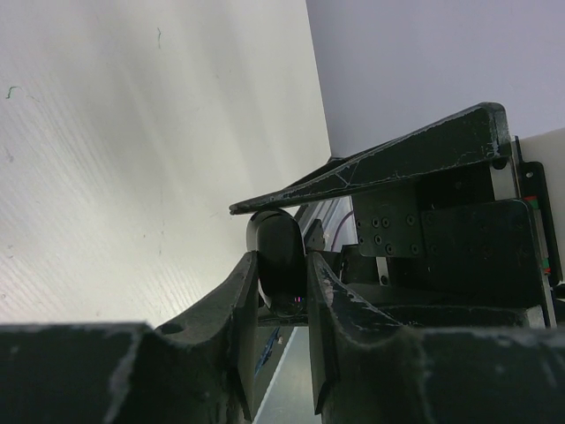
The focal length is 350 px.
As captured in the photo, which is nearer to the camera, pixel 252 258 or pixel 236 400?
pixel 236 400

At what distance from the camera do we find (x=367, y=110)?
2.324 feet

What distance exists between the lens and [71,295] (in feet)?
0.783

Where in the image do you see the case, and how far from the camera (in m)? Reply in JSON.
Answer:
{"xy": [277, 239], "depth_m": 0.144}

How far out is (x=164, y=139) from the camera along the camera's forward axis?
1.014ft

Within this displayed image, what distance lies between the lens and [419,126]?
2.239 feet

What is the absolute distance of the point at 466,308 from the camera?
0.136m

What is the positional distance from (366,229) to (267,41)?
1.179 ft

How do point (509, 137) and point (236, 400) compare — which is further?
point (509, 137)

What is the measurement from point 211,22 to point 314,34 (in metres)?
0.355

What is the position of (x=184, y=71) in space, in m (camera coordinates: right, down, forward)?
(-0.098, -0.133, 0.325)

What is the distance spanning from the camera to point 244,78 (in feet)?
1.373

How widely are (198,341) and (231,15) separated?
1.345 feet

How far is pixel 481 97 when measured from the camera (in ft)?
2.001

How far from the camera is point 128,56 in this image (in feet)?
0.883

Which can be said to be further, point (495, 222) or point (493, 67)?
point (493, 67)

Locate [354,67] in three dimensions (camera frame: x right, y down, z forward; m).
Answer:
(0.129, -0.279, 0.665)

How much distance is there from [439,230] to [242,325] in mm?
111
